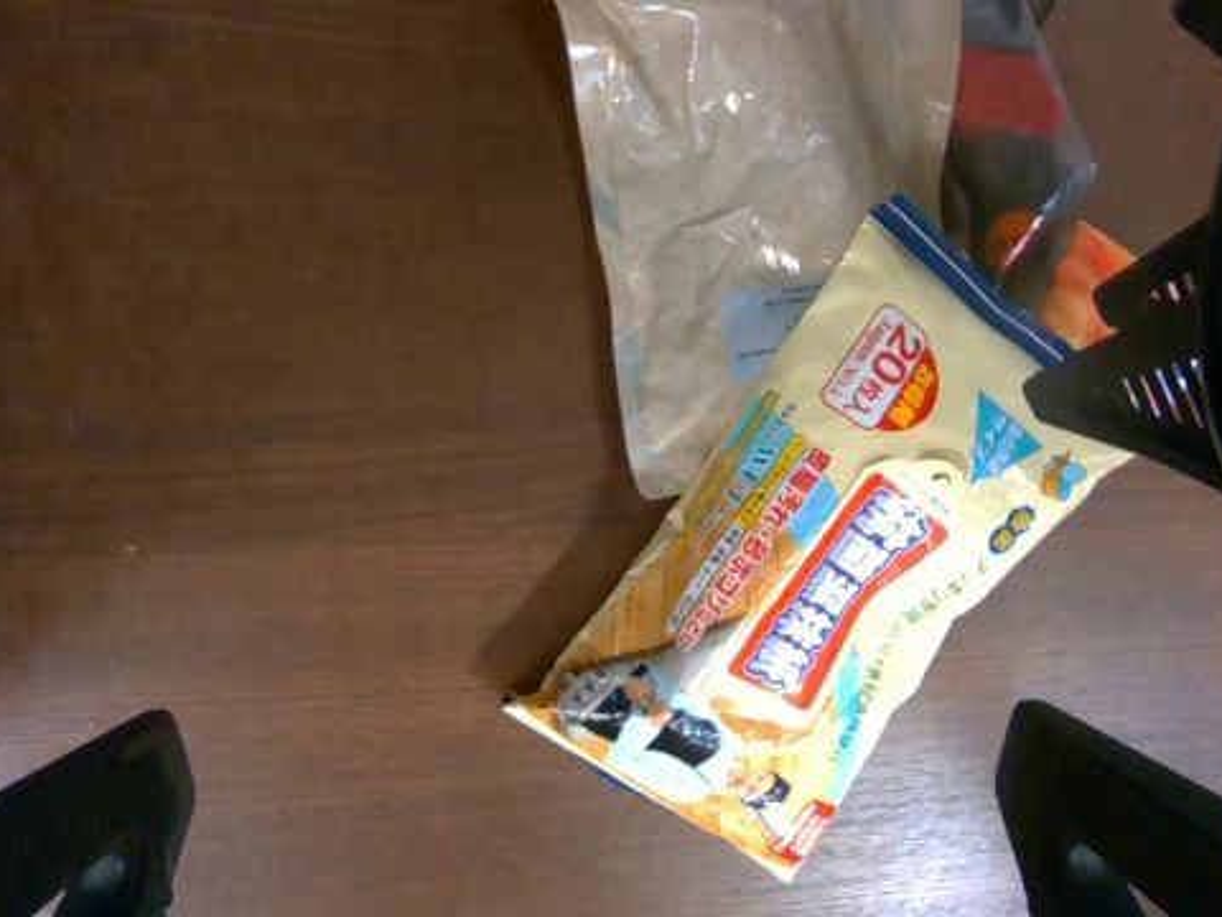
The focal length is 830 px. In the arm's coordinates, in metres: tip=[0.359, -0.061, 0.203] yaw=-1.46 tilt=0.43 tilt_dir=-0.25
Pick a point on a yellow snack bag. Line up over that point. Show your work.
Yellow snack bag: at (884, 485)
Spot straight below the gripper: (504, 520)
Offset right in the picture ≈ 0.123 m
Offset up in the picture ≈ 0.018 m
Picture right, in the arm's axes = (cos(yaw), sin(yaw)) = (cos(-1.46), sin(-1.46)) = (0.111, -0.994)
Picture up, in the arm's axes = (-sin(yaw), cos(yaw)) = (0.994, 0.111)
Move = offset right × picture right + offset up × picture up = 0.123 × (0.111, -0.994) + 0.018 × (0.994, 0.111) = (0.032, -0.120) m
New position = tip + move = (0.359, -0.061) + (0.032, -0.120) = (0.391, -0.181) m
Length of the move = √(0.032² + (-0.120)²) = 0.124 m
Already lined up (within 0.02 m)? 0.124 ≥ 0.02, so no
